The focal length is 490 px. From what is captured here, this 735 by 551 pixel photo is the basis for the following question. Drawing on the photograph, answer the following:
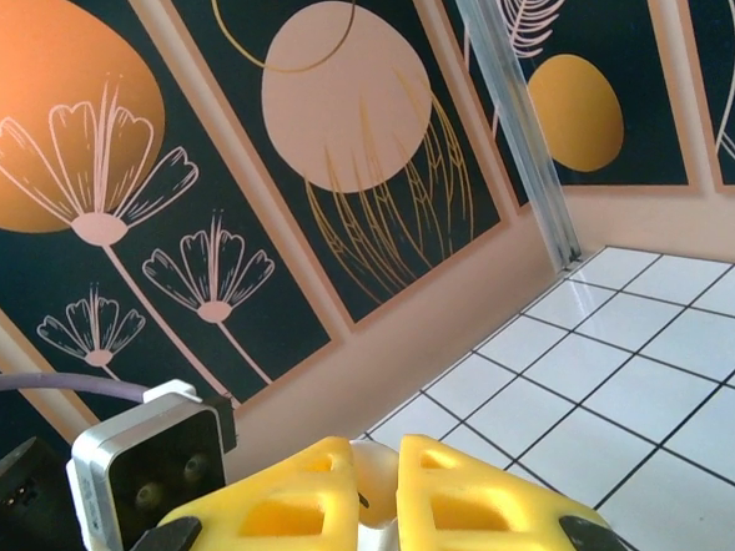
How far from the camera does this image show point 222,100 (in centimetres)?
62.1

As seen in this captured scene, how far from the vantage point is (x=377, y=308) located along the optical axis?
76.0 centimetres

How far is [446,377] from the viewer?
71.6 centimetres

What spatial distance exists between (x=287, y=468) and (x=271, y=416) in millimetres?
670

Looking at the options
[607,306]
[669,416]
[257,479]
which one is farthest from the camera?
[607,306]

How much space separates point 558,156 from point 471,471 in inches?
32.08

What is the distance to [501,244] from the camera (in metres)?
0.840

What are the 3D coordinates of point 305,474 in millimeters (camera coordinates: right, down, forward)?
(-10, 31, 75)

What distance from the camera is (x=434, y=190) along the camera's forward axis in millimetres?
772

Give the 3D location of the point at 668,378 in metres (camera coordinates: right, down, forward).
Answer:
(0.328, 0.112, 0.531)

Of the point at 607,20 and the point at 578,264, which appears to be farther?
the point at 578,264

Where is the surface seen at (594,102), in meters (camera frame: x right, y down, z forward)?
(0.317, -0.241, 0.688)

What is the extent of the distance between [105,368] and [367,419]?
1.175 ft

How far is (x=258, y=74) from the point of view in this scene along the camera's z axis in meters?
0.635

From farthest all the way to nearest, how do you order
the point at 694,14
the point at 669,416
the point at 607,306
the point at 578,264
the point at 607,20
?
1. the point at 578,264
2. the point at 607,306
3. the point at 607,20
4. the point at 694,14
5. the point at 669,416

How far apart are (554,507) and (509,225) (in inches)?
32.12

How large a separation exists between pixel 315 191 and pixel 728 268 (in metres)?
0.557

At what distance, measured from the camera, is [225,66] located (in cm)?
61.6

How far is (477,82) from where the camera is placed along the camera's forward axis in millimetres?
772

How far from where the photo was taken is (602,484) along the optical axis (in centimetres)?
46.1

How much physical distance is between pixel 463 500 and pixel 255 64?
2.155 feet

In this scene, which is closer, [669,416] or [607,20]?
[669,416]

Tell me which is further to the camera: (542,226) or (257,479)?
(542,226)
